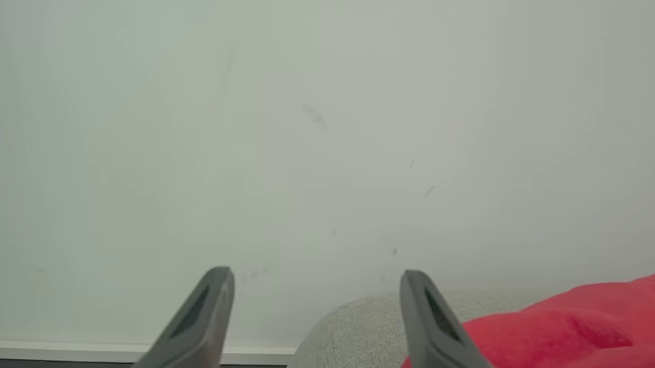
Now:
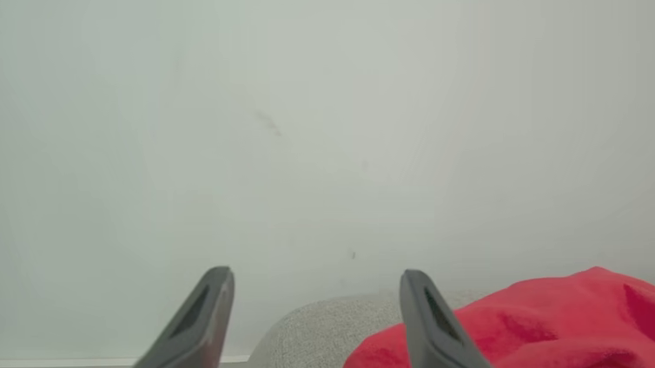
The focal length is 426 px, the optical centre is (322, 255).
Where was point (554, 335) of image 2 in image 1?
[629, 341]
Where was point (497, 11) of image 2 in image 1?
[555, 6]
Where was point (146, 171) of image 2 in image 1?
[196, 164]
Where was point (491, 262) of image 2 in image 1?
[536, 264]
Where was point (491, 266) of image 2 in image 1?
[536, 268]
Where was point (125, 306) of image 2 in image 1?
[170, 296]
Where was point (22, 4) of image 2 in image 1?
[84, 0]
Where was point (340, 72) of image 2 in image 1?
[390, 68]
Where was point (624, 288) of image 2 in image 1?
out of view
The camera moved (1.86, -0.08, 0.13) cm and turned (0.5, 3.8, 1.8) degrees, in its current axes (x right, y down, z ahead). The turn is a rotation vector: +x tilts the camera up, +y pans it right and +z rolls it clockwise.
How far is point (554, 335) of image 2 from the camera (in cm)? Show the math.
Same point in image 1: (629, 341)
Lens distortion: too large to triangulate
Depth: about 18.4 cm
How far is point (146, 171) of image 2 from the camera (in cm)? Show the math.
Same point in image 1: (196, 164)
Lens distortion: small
Without the rotation = (196, 164) rotated by (-0.5, -3.8, -1.8) degrees = (162, 170)
Shift in x = 162 - 146 = 16 px
Pixels from centre = 162 - 322 = -160 px
Depth = (focal length * move right - pixels from centre * move ahead) / shift = (426 * 1.86 - (-160) * 0.13) / 16 = (792.36 - (-20.8)) / 16 = 813.16 / 16 = 50.8 cm
